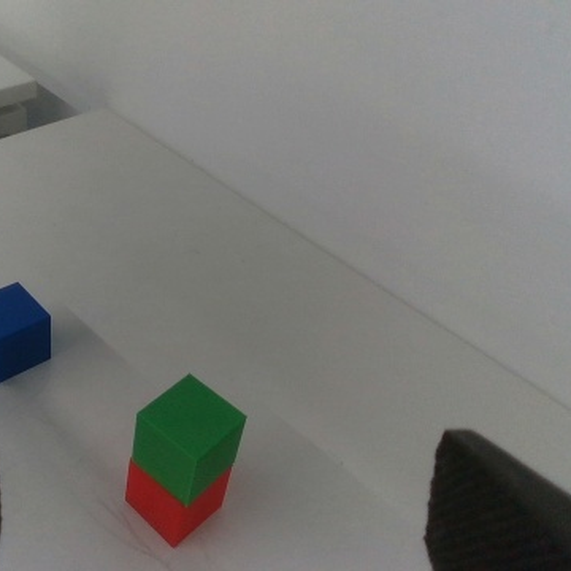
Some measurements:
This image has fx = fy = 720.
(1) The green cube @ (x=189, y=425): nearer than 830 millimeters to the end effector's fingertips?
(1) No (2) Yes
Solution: (2)
